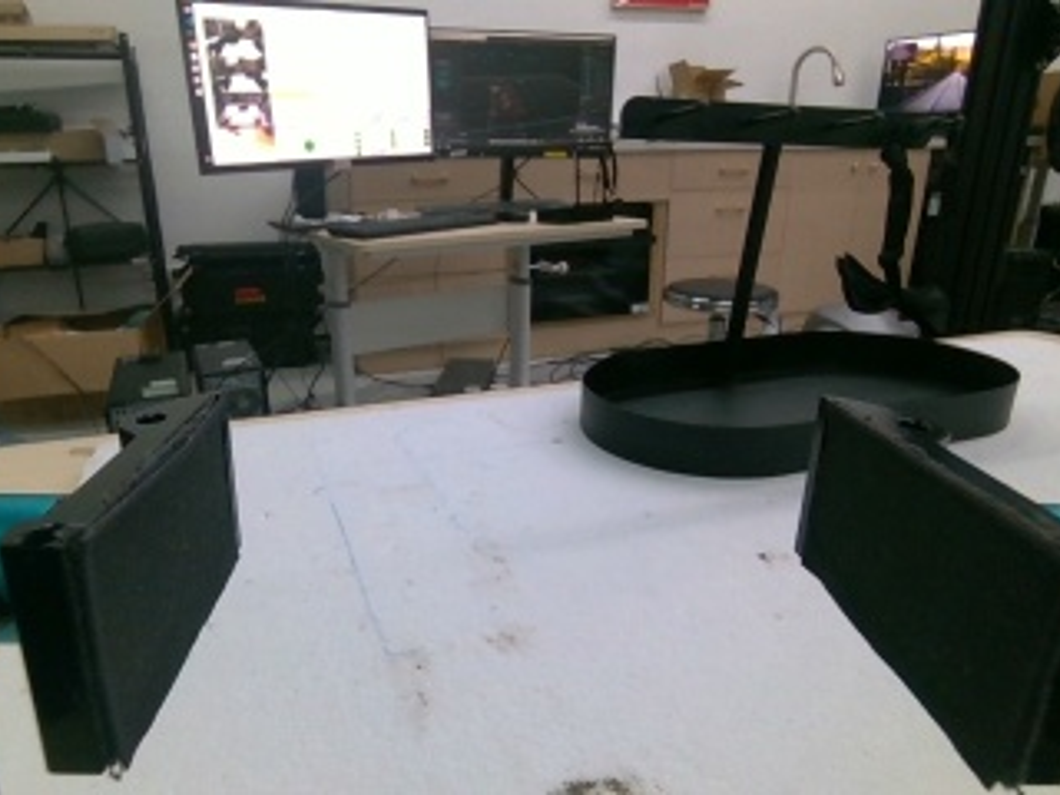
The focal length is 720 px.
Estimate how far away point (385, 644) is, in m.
0.263
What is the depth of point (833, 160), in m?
3.002
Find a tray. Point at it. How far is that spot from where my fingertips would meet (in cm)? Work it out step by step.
Where the fingertips would meet: at (509, 445), depth: about 11.4 cm
Tray: at (790, 399), depth: about 50.1 cm
Ahead = object depth - fingertip depth = 50.1 - 11.4 = 38.7 cm
Right of the fingertips: about 22.9 cm
Down from the fingertips: about -0.7 cm
Distance = sqrt(ahead^2 + right^2 + down^2) = sqrt(38.7^2 + 22.9^2 + (-0.7)^2) = 45.0 cm
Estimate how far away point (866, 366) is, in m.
0.552
